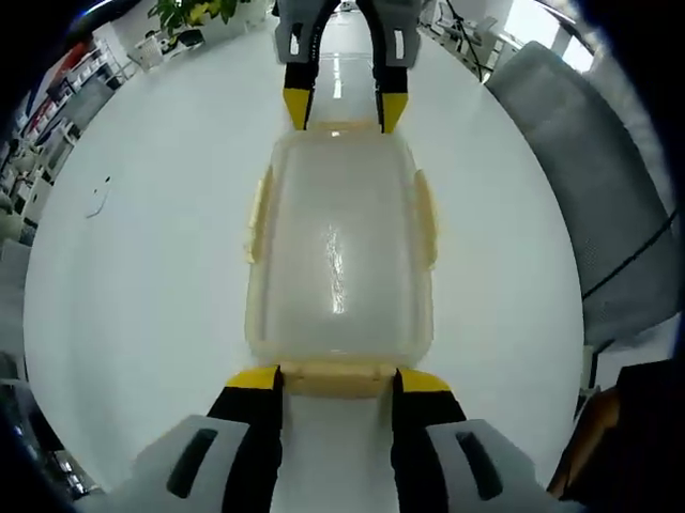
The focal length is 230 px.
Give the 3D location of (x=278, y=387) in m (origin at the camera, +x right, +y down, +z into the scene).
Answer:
(-0.028, 0.057, 0.092)

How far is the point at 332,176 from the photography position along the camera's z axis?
160 millimetres

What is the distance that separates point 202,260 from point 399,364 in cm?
15.4

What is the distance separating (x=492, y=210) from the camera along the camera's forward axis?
159mm

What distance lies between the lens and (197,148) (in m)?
0.18

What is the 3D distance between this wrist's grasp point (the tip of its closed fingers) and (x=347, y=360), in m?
0.009

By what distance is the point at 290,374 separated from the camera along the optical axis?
0.11 meters

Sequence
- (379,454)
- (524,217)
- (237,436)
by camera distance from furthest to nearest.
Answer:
1. (524,217)
2. (379,454)
3. (237,436)

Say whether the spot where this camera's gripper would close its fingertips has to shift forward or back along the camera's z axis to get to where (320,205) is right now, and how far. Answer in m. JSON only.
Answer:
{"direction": "forward", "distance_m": 0.028}

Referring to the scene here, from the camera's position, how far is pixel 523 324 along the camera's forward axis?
0.13 m

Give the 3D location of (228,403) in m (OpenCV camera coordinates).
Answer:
(-0.042, 0.053, 0.067)

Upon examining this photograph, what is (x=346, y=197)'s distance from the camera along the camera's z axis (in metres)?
0.15

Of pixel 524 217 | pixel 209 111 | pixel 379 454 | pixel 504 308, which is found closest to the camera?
pixel 379 454

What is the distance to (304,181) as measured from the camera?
15.8 cm

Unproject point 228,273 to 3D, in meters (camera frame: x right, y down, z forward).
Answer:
(-0.077, 0.006, 0.144)

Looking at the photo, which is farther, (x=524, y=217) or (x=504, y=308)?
(x=524, y=217)

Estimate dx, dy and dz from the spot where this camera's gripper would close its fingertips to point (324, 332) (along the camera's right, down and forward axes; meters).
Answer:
(-0.006, -0.011, 0.004)

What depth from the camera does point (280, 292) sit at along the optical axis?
0.14 meters

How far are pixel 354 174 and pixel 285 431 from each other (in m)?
0.19

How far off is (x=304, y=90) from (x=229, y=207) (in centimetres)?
10.8

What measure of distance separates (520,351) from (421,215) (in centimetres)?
13.5

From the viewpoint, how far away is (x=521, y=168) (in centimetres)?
17.7

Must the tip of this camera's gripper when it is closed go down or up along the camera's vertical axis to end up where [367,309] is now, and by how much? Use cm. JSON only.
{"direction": "up", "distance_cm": 2.4}

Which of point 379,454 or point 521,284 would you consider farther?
point 521,284

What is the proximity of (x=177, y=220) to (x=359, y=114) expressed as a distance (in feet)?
0.65

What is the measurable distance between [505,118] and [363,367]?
0.37 metres

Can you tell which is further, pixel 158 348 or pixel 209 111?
pixel 209 111
